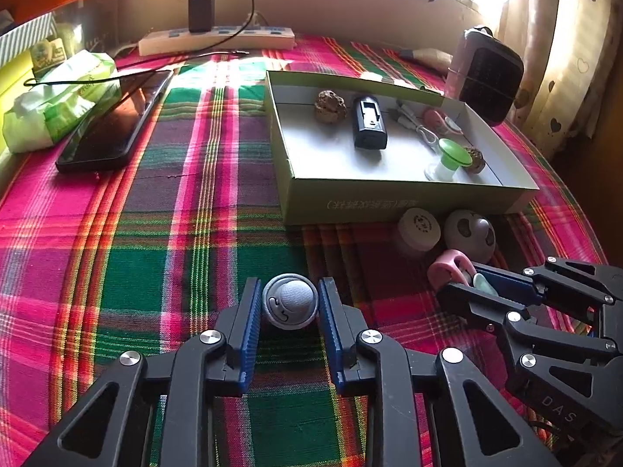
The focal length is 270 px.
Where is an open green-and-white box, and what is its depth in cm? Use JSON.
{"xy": [377, 195], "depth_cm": 14.0}
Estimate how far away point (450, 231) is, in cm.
15.2
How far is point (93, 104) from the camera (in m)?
0.206
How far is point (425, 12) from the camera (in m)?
0.434
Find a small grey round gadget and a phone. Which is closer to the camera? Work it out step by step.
Small grey round gadget: pixel (290, 301), depth ≈ 9.8 cm
Phone: pixel (115, 125), depth ≈ 19.1 cm
Compare the depths: 9.8 < 19.1
Closer to the camera: small grey round gadget
